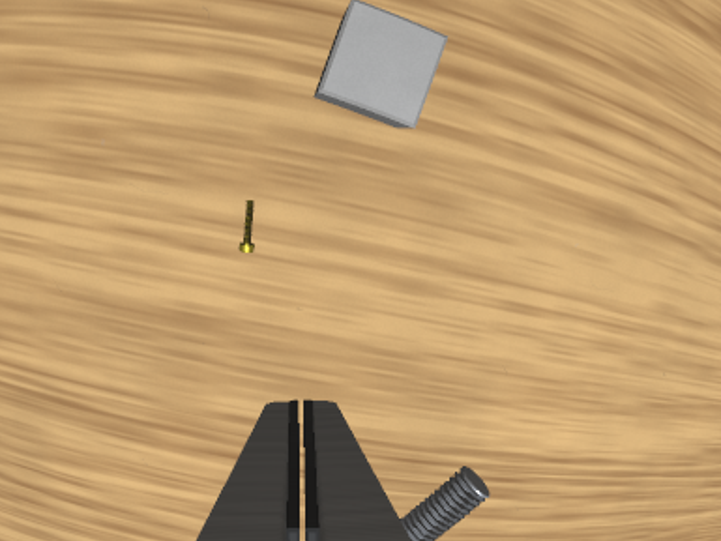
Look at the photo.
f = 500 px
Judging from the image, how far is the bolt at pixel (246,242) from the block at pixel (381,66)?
8.1 cm
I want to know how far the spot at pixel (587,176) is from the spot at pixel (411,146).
7.9 cm
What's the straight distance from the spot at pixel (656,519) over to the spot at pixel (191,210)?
34.4 cm
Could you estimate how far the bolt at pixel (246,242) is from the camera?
18.3 cm
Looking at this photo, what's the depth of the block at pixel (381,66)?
14.5 cm
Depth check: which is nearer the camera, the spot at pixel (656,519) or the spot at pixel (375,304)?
The spot at pixel (375,304)
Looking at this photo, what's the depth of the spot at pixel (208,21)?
16.1 cm
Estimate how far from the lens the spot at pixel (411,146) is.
18.5 cm
